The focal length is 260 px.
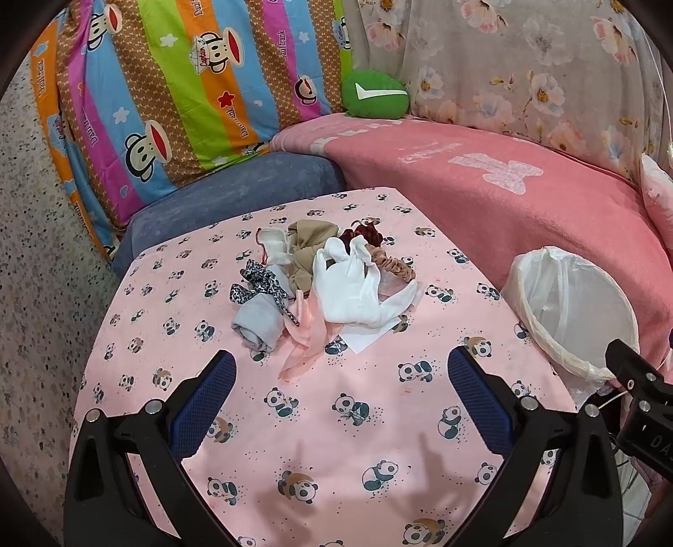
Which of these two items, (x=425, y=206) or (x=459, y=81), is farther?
(x=459, y=81)

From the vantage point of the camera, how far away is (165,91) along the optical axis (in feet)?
1.835

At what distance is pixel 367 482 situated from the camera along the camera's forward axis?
165mm

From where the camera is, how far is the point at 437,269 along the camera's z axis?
1.140 ft

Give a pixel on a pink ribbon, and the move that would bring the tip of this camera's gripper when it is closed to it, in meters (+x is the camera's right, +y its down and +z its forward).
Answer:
(307, 341), offset (-0.035, 0.031, 0.123)

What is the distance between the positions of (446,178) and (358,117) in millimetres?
851

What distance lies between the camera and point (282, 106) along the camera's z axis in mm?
929

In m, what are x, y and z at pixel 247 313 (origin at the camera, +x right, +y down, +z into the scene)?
(-0.099, 0.039, 0.257)

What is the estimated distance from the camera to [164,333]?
0.307 meters

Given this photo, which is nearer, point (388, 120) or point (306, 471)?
point (306, 471)

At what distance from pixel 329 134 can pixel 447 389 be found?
931mm

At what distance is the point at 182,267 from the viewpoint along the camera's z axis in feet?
1.407

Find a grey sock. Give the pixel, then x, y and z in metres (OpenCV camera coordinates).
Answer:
(258, 324), at (-0.087, 0.050, 0.255)

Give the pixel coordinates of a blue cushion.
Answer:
(236, 189)

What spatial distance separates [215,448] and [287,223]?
0.398 meters

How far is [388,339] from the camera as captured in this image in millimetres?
274

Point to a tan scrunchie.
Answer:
[396,265]

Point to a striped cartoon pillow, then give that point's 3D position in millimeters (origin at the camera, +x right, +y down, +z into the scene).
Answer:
(177, 93), at (-578, -638, 594)

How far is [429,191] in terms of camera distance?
56.2 centimetres

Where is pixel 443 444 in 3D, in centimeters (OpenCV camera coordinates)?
(8.9, 14.8, 18.0)

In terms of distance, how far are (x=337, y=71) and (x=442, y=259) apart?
1205 mm

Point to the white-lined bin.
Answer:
[572, 312]

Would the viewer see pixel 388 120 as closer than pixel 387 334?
No
